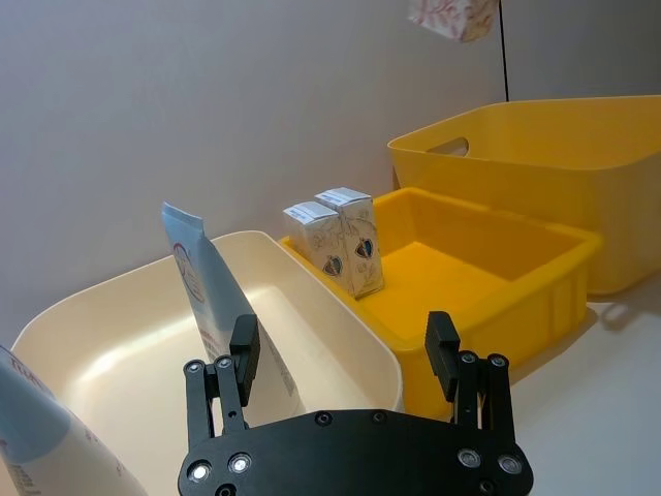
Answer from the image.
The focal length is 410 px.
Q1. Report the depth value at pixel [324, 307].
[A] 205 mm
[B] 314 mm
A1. [B] 314 mm

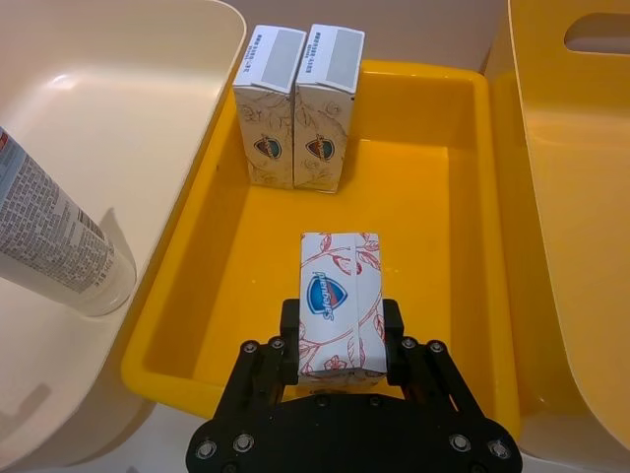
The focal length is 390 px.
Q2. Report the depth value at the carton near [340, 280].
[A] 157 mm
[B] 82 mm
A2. [A] 157 mm

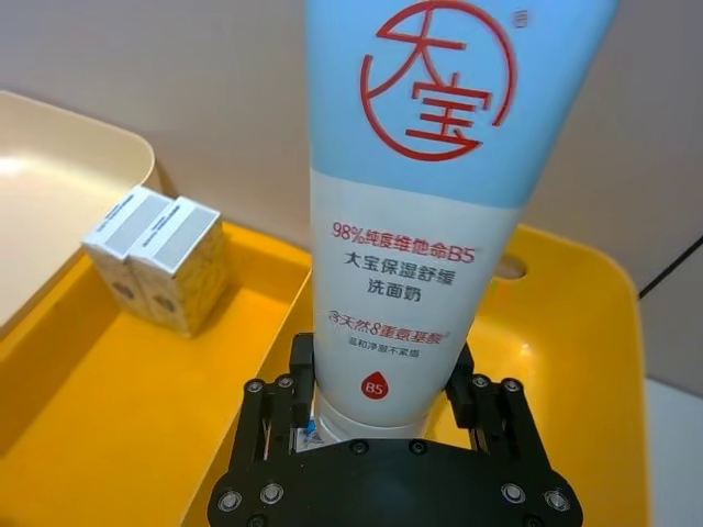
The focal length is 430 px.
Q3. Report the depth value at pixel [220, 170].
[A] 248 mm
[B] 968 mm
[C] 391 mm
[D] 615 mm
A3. [C] 391 mm

